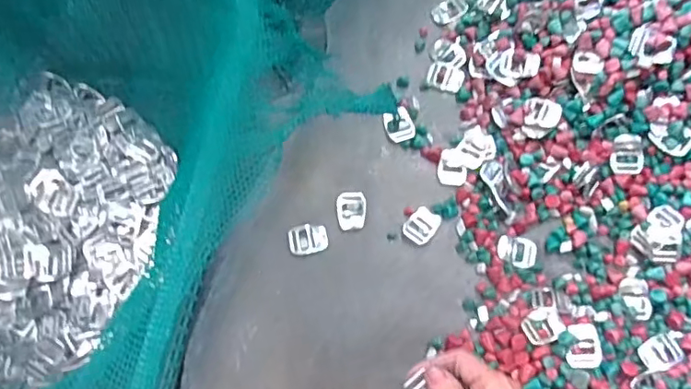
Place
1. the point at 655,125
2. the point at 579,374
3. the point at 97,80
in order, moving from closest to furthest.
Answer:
the point at 579,374
the point at 655,125
the point at 97,80

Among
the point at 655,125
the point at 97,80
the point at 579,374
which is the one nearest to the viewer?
the point at 579,374

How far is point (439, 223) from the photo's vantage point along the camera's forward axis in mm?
569

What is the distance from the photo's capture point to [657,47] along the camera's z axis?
53.7cm

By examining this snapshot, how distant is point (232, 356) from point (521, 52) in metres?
0.42

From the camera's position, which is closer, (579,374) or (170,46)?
(579,374)

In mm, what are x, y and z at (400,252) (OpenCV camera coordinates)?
(56, 58, 563)

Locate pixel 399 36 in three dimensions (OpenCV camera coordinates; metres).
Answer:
(0.062, -0.180, 0.642)

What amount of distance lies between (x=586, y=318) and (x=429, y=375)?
0.23m

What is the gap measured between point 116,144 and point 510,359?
43.5 cm

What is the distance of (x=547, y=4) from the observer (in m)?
0.60

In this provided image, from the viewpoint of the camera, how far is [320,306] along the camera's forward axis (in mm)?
541

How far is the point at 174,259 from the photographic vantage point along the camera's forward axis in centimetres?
51.0

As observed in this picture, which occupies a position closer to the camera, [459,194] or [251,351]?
[251,351]

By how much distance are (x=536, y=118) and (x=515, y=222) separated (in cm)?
11.1

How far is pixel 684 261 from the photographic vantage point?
21.12 inches

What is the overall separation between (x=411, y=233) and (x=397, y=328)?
0.322 ft

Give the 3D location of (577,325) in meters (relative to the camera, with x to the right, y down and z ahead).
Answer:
(0.218, 0.123, 0.519)

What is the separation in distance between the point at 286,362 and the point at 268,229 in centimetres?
13.2

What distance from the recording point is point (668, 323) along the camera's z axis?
0.53 meters

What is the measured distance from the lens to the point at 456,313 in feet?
1.78

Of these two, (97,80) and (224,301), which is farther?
(97,80)

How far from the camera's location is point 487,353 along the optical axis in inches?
20.50
